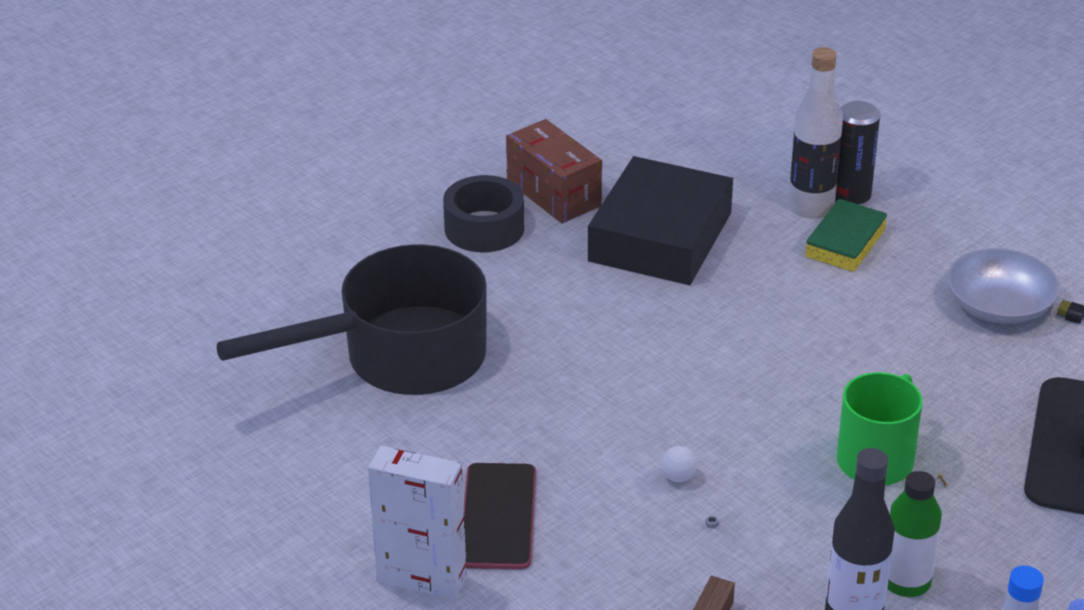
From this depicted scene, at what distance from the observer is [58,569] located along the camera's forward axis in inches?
88.76

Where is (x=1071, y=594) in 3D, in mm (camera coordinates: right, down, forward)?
(554, 303, 2215)

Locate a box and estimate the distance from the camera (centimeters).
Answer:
(418, 522), 216.0 centimeters

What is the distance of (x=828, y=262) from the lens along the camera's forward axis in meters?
2.660

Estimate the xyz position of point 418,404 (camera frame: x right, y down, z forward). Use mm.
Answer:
(-143, 116, 2460)

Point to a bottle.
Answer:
(816, 142)

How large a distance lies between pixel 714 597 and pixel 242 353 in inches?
23.52

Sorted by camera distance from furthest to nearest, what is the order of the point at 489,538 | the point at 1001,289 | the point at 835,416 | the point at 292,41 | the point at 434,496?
the point at 292,41 → the point at 1001,289 → the point at 835,416 → the point at 489,538 → the point at 434,496

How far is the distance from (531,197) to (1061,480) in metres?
0.804

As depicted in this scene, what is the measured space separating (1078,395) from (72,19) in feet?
5.193

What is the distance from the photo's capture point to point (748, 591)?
87.50 inches

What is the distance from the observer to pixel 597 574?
2.244 m

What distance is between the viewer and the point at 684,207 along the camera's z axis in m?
2.665

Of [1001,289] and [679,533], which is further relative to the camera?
[1001,289]

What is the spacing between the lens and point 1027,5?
3159 millimetres

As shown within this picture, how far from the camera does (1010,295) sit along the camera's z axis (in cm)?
260.6

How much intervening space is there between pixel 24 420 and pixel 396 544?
525mm

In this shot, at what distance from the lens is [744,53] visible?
10.039ft
